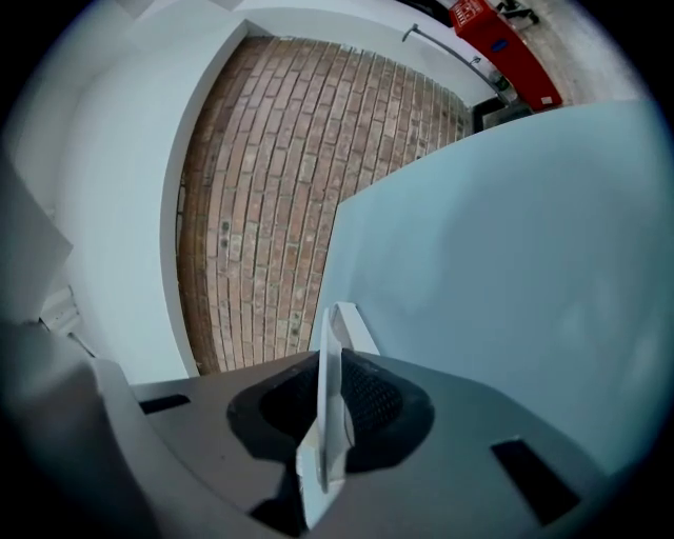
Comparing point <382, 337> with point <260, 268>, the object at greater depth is point <260, 268>.
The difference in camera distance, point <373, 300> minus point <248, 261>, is -404 millimeters.
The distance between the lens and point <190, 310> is 637 millimeters.
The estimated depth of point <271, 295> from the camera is 686 millimeters.
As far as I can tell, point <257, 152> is 507 millimeters from the camera.
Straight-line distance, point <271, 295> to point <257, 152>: 611 millimeters.
